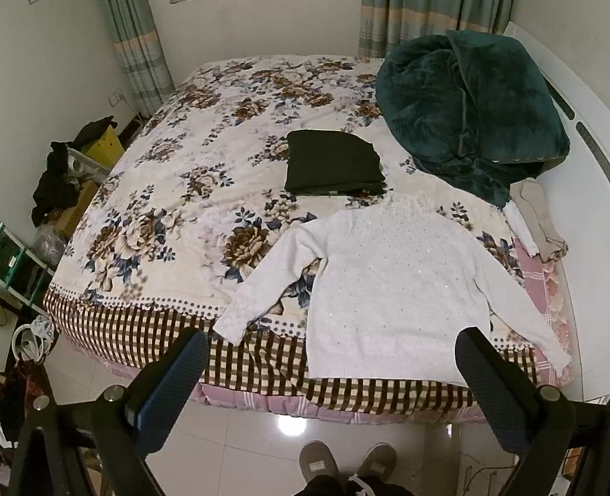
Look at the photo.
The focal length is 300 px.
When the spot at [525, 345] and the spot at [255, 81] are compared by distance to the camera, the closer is the spot at [525, 345].
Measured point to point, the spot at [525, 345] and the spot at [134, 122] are 3.4 m apart.
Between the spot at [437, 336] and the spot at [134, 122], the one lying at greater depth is the spot at [134, 122].
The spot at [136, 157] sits 1.3 m from the camera.
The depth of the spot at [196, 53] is 2.2 m.
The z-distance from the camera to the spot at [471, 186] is 1.0 m.
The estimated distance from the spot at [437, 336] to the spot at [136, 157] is 1.5 m.
